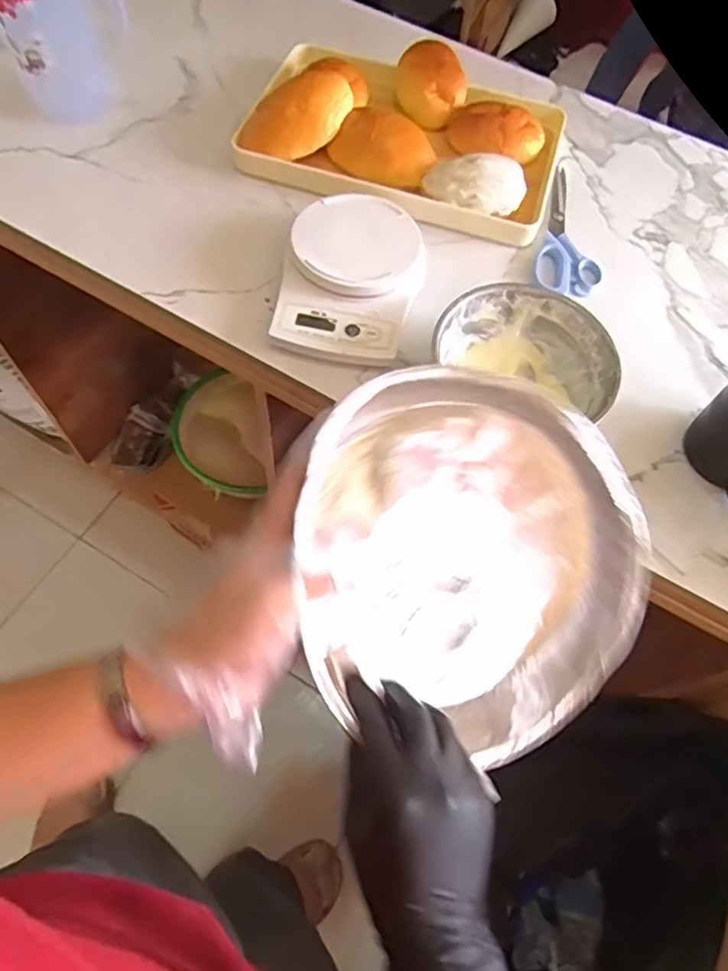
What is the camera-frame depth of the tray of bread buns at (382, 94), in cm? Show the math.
Opposite edges: (249, 111), (551, 186)
Real span parallel to the image plane ≈ 35.8 cm
Span in the image = √((551 - 249)² + (186 - 111)²) = 311 px
Focal length ≈ 590 px
Depth = focal length · real span / span in the image = 590 · 35.8 / 311 = 67.9 cm
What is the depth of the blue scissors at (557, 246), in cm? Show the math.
Opposite edges: (564, 167), (537, 285)
Real span parallel to the image plane ≈ 13.3 cm
Span in the image = √((564 - 537)² + (285 - 167)²) = 121 px
Depth = focal length · real span / span in the image = 590 · 13.3 / 121 = 64.9 cm
